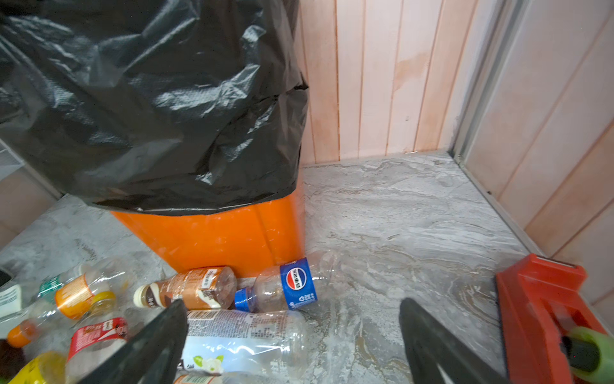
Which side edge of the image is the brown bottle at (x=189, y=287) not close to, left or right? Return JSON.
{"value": "right"}
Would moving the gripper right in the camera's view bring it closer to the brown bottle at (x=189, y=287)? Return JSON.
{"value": "no"}
